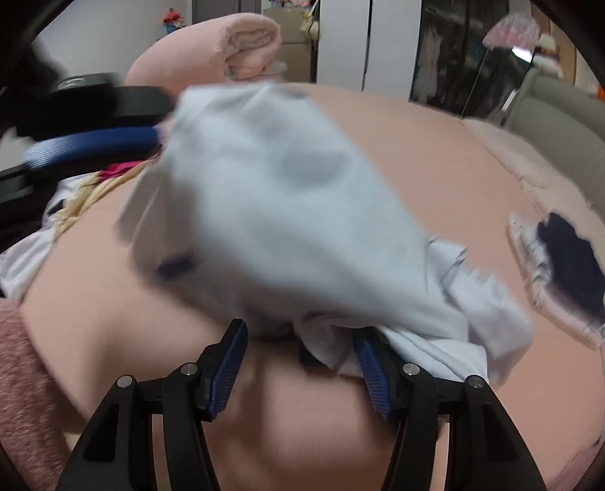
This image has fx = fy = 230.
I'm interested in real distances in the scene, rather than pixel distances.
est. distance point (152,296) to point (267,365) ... 0.127 m
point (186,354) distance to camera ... 0.156 m
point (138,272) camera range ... 0.201 m
